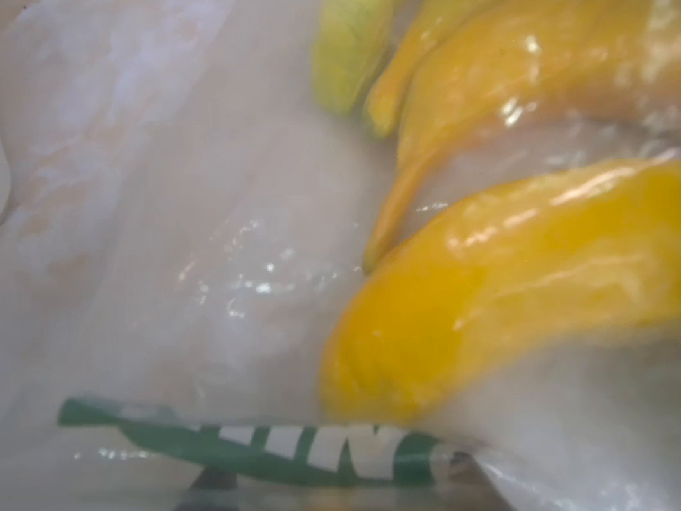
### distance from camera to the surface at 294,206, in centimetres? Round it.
12 centimetres

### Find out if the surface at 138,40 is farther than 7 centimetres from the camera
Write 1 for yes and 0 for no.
1

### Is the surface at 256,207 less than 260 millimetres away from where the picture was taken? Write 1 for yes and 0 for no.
1

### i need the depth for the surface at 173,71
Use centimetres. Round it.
14 centimetres

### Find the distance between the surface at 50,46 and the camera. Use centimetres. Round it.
15 centimetres

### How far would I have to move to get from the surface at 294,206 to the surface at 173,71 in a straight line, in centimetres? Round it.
6 centimetres

